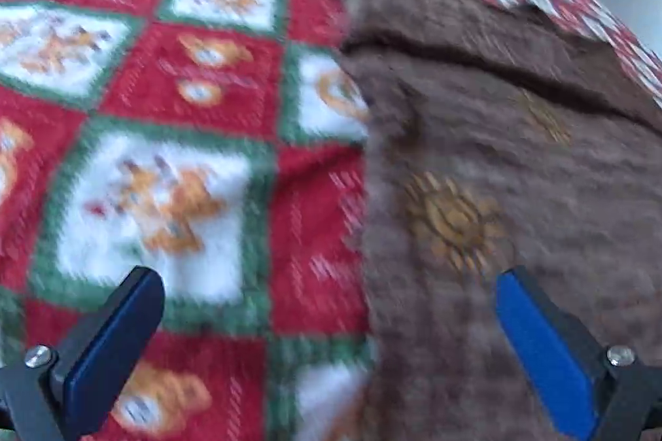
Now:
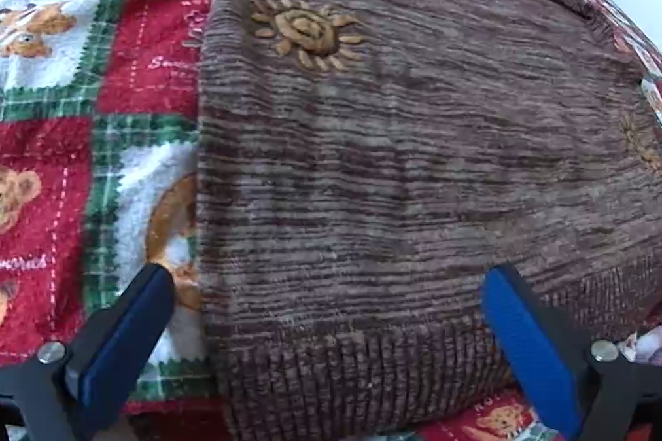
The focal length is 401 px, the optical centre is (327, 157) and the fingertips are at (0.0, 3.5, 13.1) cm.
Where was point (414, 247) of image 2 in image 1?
[533, 436]
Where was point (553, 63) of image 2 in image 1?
[648, 216]
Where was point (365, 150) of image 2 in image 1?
[506, 357]
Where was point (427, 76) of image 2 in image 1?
[555, 265]
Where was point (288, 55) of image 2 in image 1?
[444, 258]
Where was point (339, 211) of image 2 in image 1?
[481, 413]
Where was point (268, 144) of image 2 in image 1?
[430, 362]
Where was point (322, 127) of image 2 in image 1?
[472, 336]
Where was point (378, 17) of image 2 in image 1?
[513, 195]
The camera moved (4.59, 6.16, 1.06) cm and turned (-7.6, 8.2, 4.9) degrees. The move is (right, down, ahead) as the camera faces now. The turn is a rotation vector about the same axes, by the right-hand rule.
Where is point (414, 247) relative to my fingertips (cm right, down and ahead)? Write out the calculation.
Same point in image 1: (533, 436)
Lens distortion: too large to triangulate
Estimated depth ≈ 14.0 cm
Right of the camera ≈ 3.1 cm
Down from the camera ≈ 3.3 cm
Offset = (right, down, depth) - fingertips = (3.1, 3.3, 14.0) - (0.0, 3.5, 13.1) = (3.1, -0.2, 0.9) cm
Is that point where the fingertips would close? maybe
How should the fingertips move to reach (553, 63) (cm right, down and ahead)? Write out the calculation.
Same point in image 1: (648, 216)
Lens distortion: too large to triangulate
Estimated depth ≈ 26.0 cm
Right of the camera ≈ 16.9 cm
Down from the camera ≈ -7.0 cm
Offset = (right, down, depth) - fingertips = (16.9, -7.0, 26.0) - (0.0, 3.5, 13.1) = (16.9, -10.5, 12.9) cm
Is that point where the fingertips would close? no
